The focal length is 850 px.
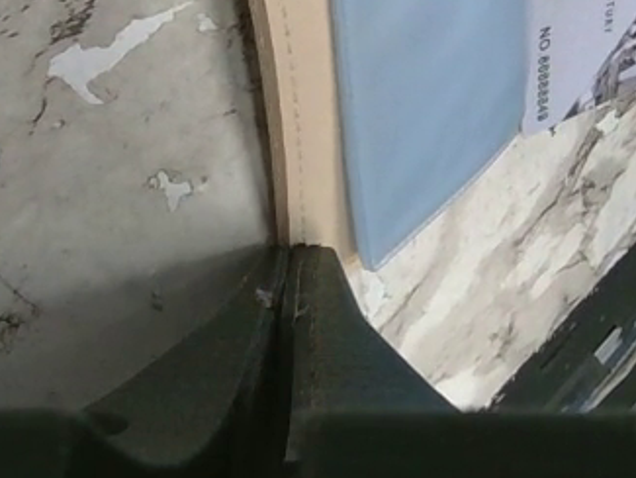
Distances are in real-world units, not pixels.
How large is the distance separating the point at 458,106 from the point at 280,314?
0.211ft

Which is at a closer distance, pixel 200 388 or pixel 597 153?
pixel 200 388

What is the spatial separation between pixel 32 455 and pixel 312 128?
0.330 feet

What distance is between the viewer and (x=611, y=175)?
247 millimetres

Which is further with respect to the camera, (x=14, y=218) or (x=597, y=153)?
(x=597, y=153)

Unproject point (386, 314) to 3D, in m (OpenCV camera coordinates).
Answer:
(0.015, 0.016, 0.191)

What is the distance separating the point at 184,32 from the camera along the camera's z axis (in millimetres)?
113

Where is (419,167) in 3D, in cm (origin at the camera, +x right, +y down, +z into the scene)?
(1.9, -1.3, 15.7)

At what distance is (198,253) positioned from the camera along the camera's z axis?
0.449 ft

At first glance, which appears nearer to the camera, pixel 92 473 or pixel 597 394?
pixel 92 473

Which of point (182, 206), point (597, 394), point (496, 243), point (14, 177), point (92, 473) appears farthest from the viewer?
point (597, 394)

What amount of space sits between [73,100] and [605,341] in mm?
259

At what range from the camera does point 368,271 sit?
177 millimetres

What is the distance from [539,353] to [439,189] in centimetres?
12.7

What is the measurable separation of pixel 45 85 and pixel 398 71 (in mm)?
58

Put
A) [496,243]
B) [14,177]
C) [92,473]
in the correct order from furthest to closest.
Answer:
[496,243], [14,177], [92,473]

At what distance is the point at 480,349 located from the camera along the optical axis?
0.786ft

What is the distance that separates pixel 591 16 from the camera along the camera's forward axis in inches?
6.68

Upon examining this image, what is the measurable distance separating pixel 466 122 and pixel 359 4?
4.6 cm

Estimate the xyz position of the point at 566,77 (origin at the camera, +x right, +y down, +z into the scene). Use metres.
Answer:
(0.053, -0.035, 0.178)

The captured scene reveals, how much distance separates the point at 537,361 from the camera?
0.913ft

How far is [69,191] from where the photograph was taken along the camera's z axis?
113 mm

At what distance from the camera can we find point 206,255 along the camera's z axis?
0.453 ft
